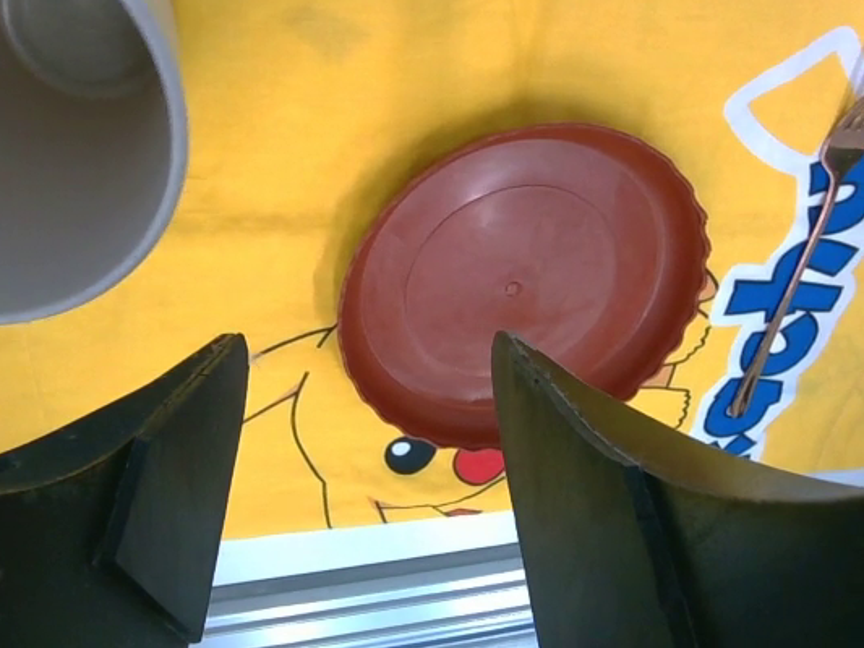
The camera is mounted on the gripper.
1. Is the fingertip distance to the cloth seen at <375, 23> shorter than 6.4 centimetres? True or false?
False
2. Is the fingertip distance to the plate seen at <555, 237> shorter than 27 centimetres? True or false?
True
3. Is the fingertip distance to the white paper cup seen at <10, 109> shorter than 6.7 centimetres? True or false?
False
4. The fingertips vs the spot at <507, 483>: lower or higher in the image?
Higher
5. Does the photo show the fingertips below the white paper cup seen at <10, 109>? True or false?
True
